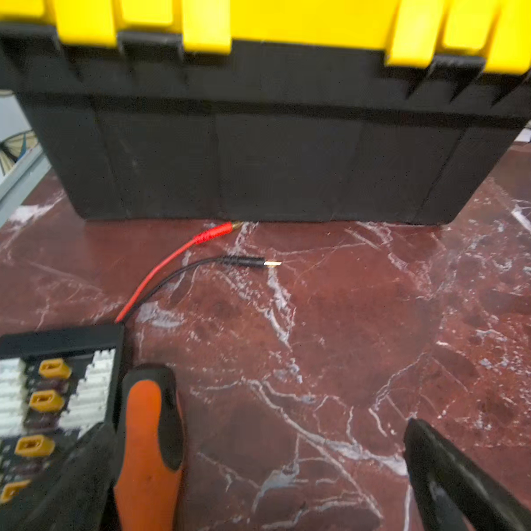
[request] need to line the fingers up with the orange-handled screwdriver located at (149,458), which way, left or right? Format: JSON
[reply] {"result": "left"}
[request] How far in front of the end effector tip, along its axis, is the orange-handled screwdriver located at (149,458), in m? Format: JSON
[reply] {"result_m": 0.015}
